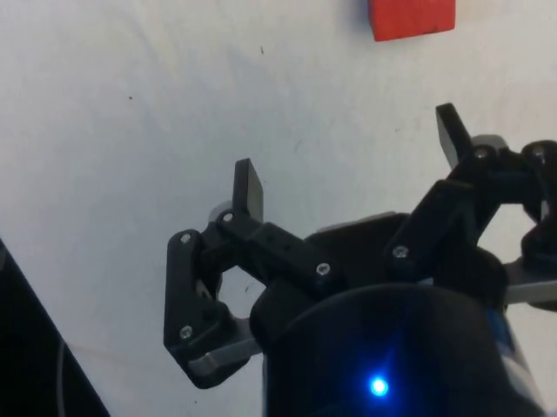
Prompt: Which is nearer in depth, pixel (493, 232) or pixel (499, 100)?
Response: pixel (499, 100)

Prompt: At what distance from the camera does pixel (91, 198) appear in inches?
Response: ~19.1 inches

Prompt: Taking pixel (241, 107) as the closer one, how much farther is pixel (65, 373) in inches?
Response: ~8.8 inches

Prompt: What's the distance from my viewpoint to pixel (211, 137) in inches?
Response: ~17.4 inches

